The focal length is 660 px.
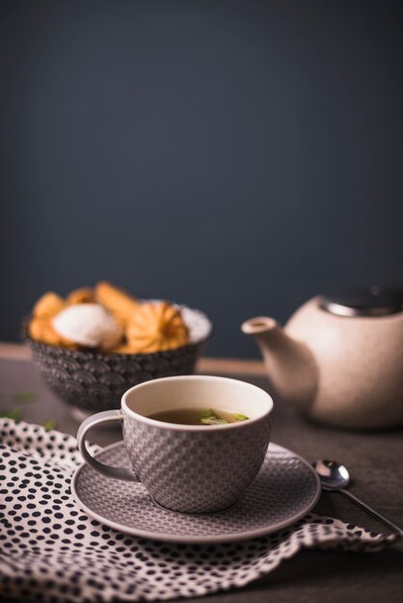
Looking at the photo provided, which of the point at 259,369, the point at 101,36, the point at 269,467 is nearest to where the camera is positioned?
the point at 269,467

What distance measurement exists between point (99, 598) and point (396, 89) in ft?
4.92

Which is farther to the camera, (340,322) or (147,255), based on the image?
(147,255)

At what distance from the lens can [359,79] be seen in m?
1.66

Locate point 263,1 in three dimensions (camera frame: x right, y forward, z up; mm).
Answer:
(157, 1658, 756)

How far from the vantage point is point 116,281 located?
1.95m

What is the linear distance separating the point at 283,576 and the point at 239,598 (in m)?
0.05

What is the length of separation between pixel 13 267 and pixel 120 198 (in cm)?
42

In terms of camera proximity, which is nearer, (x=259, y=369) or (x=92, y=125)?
(x=259, y=369)

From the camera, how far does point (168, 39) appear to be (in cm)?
174

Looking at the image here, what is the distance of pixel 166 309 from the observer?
2.92 feet

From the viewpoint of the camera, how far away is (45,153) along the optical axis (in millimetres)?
1922

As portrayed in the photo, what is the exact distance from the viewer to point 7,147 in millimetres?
1946

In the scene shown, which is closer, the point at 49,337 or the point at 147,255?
the point at 49,337

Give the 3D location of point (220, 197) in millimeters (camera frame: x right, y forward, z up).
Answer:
(52, 1817, 286)

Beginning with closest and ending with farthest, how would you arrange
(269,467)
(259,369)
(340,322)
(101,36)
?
(269,467) < (340,322) < (259,369) < (101,36)

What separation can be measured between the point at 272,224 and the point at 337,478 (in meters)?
1.16

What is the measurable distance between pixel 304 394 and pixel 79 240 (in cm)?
123

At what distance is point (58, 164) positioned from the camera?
6.29 feet

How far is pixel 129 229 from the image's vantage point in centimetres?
190

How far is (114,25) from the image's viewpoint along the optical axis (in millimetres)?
1763

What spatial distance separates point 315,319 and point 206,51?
1.09 m

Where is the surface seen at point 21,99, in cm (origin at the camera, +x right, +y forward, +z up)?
(-52, 190, 58)
